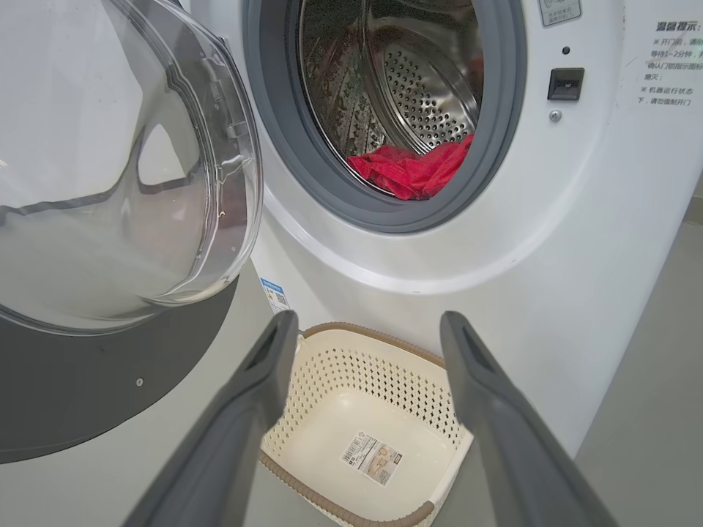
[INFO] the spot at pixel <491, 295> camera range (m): 0.38
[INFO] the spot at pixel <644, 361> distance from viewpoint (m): 0.58
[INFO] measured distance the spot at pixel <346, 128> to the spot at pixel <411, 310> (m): 0.40
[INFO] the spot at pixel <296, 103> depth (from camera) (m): 0.52
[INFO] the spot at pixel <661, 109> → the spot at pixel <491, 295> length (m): 0.21
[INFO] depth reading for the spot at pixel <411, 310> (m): 0.48
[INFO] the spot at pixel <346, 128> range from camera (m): 0.71
